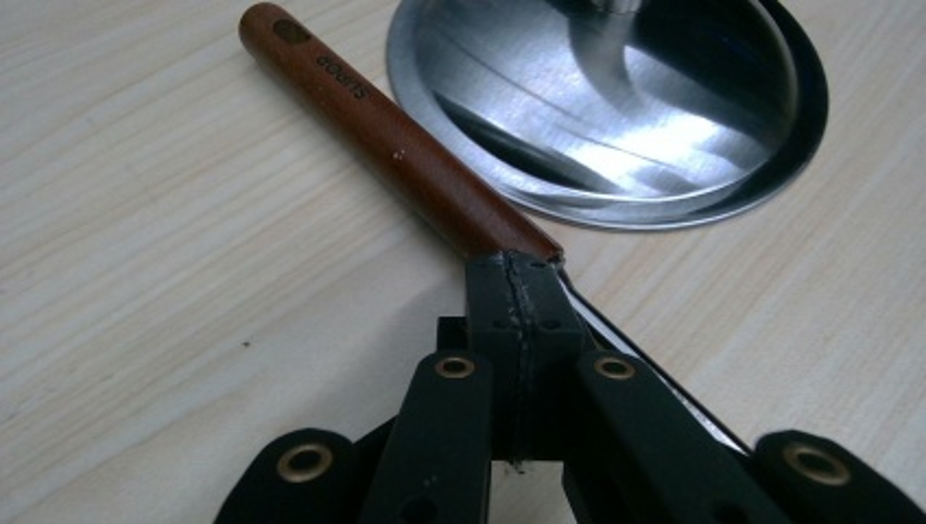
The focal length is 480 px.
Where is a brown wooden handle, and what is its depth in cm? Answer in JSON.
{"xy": [457, 201], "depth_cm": 10.2}
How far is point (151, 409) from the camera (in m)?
0.11
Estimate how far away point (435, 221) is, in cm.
12.3
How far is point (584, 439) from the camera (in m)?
0.07
